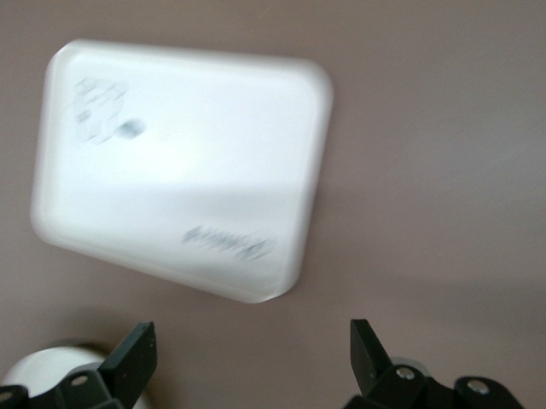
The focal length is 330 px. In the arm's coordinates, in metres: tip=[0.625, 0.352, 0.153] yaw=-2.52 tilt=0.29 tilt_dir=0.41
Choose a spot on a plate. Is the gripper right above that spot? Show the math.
Plate: pixel (38, 375)
Going straight down, the gripper lands at: (308, 260)
Offset right in the picture ≈ -0.299 m
Offset up in the picture ≈ -0.139 m
Picture right, in the arm's axes = (cos(yaw), sin(yaw)) = (cos(-2.52), sin(-2.52)) = (-0.813, -0.582)
Picture up, in the arm's axes = (-sin(yaw), cos(yaw)) = (0.582, -0.813)
Move = offset right × picture right + offset up × picture up = -0.299 × (-0.813, -0.582) + (-0.139) × (0.582, -0.813) = (0.162, 0.287) m
Target = tip + move = (0.625, 0.352) + (0.162, 0.287) = (0.787, 0.639) m
Length of the move = √(0.162² + 0.287²) = 0.330 m
Lined up (within 0.02 m)? 0.330 ≥ 0.02, so no
